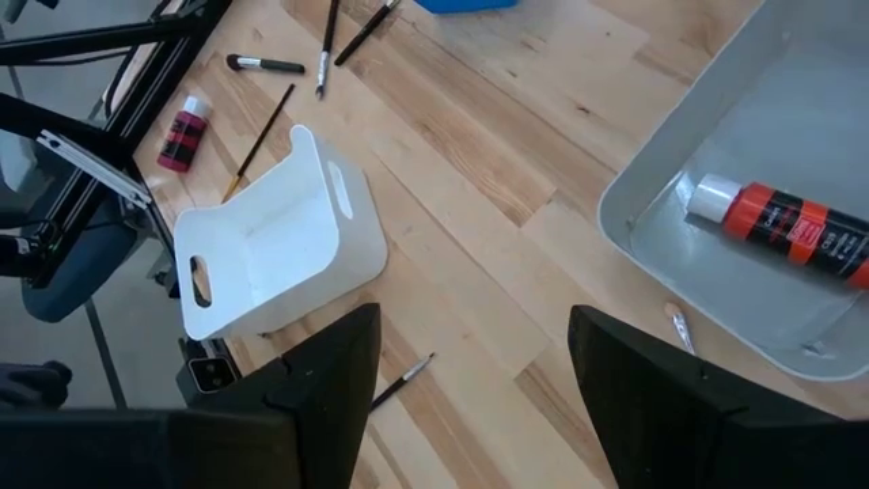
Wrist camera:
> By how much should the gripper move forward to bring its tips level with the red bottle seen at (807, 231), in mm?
135mm
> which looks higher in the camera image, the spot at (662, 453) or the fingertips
the fingertips
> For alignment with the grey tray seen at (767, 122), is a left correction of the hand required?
no
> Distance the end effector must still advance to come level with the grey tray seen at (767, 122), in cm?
20.4cm
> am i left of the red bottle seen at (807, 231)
yes
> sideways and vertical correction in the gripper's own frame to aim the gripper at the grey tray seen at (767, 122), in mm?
right 209mm, up 31mm
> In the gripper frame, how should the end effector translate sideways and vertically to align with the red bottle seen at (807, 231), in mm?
right 196mm, down 22mm
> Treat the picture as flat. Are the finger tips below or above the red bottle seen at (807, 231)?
below
